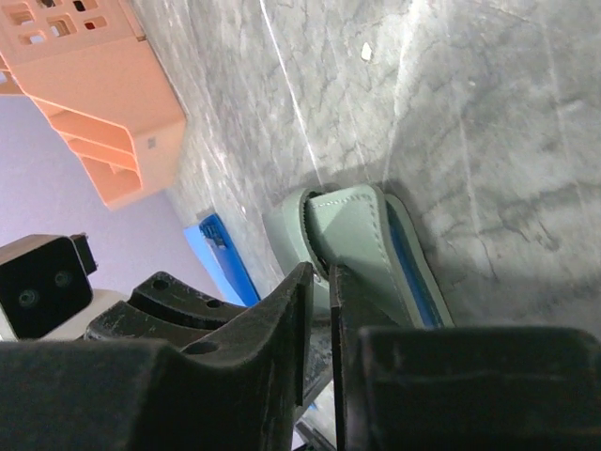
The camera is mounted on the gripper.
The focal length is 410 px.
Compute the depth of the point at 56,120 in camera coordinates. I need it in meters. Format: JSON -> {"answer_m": 0.363}
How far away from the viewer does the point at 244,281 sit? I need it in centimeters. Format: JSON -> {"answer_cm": 40.0}
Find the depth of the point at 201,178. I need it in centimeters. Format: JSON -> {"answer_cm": 37.9}
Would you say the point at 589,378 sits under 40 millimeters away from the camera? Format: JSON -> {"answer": true}
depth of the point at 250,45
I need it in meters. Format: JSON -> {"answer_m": 0.157}
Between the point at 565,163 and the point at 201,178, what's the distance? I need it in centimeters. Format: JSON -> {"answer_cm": 34.2}
